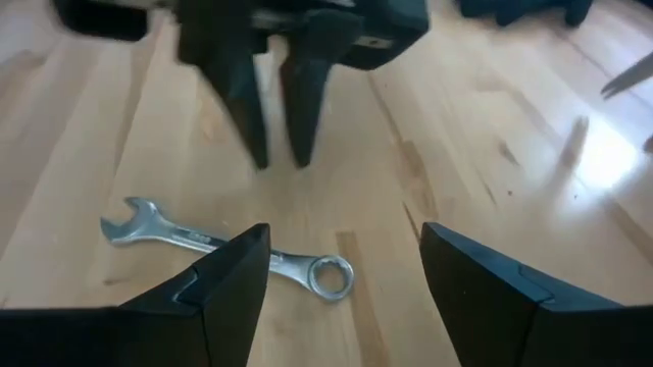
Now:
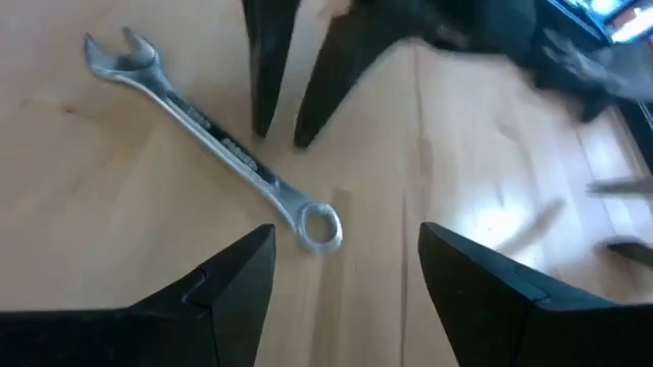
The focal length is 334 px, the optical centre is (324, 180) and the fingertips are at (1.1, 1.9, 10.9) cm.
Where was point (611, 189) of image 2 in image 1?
[625, 79]
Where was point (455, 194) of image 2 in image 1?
[457, 176]
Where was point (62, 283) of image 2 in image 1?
out of view
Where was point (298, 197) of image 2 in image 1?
[304, 259]
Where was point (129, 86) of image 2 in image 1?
[142, 241]
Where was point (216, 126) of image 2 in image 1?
[215, 236]
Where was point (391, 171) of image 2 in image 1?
[383, 190]
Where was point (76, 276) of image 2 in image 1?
out of view
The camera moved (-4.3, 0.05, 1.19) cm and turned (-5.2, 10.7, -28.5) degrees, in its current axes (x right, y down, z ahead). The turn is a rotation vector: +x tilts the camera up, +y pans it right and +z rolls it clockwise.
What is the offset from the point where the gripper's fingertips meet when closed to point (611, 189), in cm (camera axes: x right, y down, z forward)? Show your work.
Match in image 1: (625, 79)
Lens distortion: small
Corrected for the turn = (625, 79) rotated by (5.2, -10.7, 28.5) degrees = (547, 187)
Parallax in x = 547 - 611 = -64 px
Pixels from centre = 547 - 324 = 223 px
Depth = (focal length * move right - pixels from centre * move ahead) / parallax = (334 * (-4.3) - 223 * 1.19) / (-64) = (-1436.2 - 265.37) / (-64) = -1701.57 / (-64) = 26.6 cm
Right of the camera ~ 23.2 cm
Down from the camera ~ 0.7 cm
Offset = (right, down, depth) - fingertips = (23.2, 0.7, 26.6) - (1.1, 1.9, 10.9) = (22.1, -1.2, 15.7) cm
Between the fingers? no
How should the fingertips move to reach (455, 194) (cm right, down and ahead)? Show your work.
Match in image 1: (457, 176)
Lens distortion: small
Corrected for the turn = (457, 176) rotated by (5.2, -10.7, 28.5) degrees = (385, 194)
Parallax in x = 385 - 455 = -70 px
Pixels from centre = 385 - 324 = 61 px
Depth = (focal length * move right - pixels from centre * move ahead) / parallax = (334 * (-4.3) - 61 * 1.19) / (-70) = (-1436.2 - 72.59) / (-70) = -1508.79 / (-70) = 21.6 cm
Right of the camera = (x - centre x) * depth / focal length = (455 - 324) * 21.6 / 334 = 8.5 cm
Down from the camera = (y - centre y) * depth / focal length = (194 - 180) * 21.6 / 334 = 0.9 cm
Offset = (right, down, depth) - fingertips = (8.5, 0.9, 21.6) - (1.1, 1.9, 10.9) = (7.4, -1.0, 10.7) cm
Between the fingers? no
